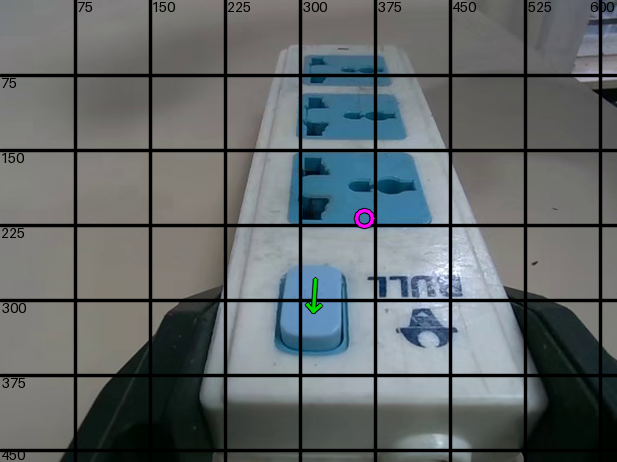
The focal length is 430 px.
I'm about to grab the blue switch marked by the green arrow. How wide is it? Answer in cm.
1.2 cm
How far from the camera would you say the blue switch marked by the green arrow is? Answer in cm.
7.6 cm
